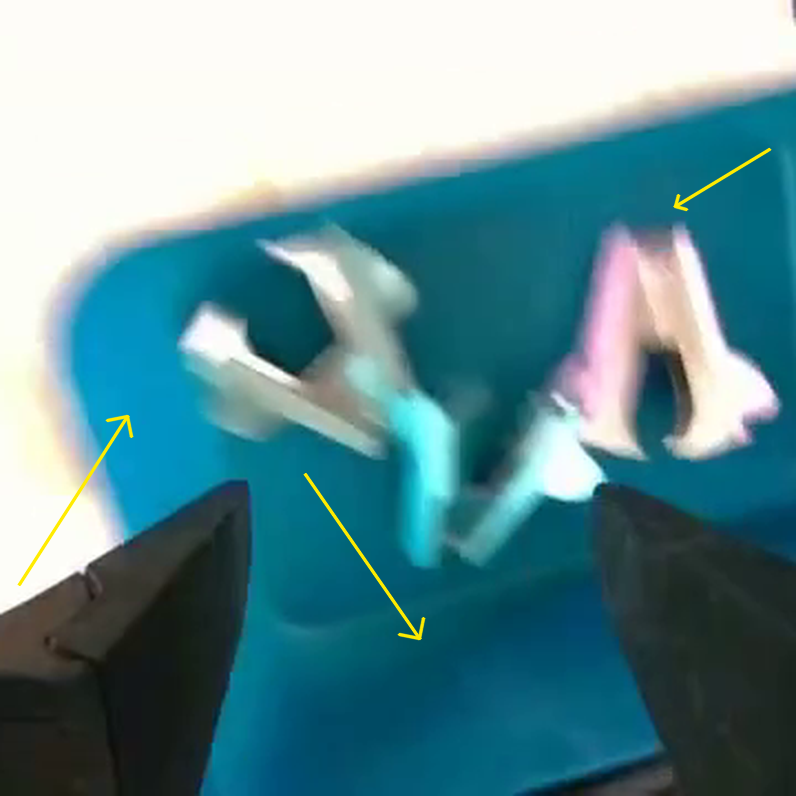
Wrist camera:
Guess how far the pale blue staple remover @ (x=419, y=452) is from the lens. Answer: 16.6 centimeters
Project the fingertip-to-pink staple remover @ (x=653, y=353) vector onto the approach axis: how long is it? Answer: 8.5 centimeters
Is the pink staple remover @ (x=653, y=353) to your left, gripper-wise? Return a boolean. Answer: False
